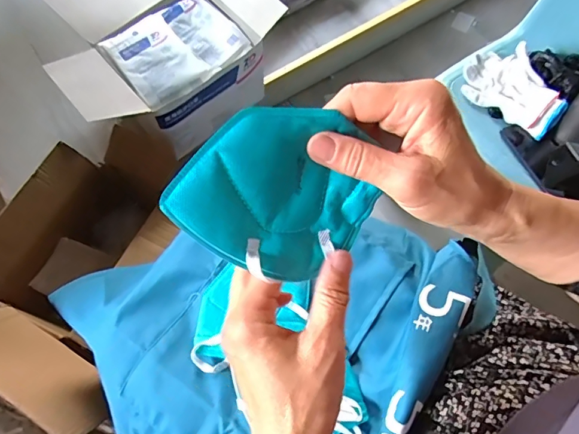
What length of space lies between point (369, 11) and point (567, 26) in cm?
43.8

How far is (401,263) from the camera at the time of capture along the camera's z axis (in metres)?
0.44

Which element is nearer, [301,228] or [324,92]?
[301,228]

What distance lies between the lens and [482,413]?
1.097 feet

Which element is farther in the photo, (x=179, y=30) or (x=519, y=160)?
(x=179, y=30)

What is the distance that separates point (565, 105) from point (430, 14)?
22.96 inches

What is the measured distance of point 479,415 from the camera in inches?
13.19

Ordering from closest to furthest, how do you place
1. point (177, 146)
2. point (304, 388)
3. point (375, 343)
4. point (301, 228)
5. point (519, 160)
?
point (304, 388) → point (301, 228) → point (375, 343) → point (519, 160) → point (177, 146)

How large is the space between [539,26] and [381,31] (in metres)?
0.42

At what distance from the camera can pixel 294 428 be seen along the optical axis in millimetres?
240

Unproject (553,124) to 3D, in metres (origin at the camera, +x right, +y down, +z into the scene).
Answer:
(0.438, -0.153, 0.730)

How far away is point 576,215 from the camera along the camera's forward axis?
0.29 m

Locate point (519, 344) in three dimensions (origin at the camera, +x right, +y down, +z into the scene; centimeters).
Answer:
(20.8, 11.5, 39.8)

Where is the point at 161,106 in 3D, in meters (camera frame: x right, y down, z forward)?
(-0.224, -0.192, 0.767)

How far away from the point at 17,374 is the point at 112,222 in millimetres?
354

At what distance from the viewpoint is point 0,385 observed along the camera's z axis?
556mm

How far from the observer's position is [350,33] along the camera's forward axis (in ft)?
3.28

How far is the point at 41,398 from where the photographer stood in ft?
1.84

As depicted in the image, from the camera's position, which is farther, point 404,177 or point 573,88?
point 573,88

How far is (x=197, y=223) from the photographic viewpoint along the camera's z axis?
0.811 feet

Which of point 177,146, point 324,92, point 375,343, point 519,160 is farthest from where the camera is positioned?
point 324,92

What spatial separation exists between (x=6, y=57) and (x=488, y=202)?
1090mm

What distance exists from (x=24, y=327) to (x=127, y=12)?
61.3 centimetres
